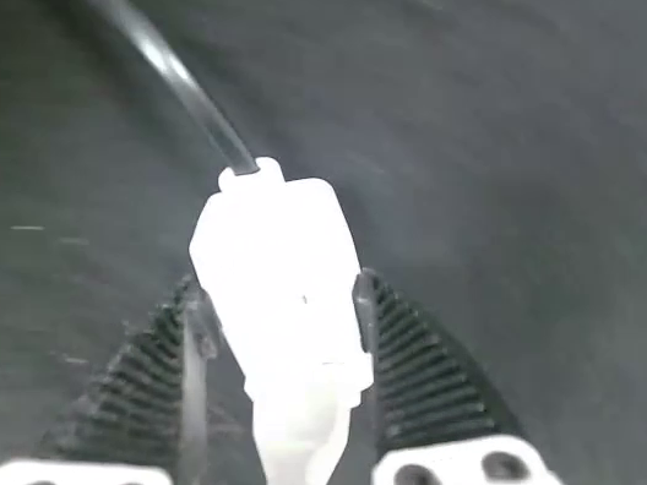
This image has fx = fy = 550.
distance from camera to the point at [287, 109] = 0.121 m
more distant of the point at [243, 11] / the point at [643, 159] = the point at [643, 159]
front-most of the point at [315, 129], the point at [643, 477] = the point at [315, 129]
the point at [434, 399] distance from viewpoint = 0.093 m
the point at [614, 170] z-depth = 0.140 m
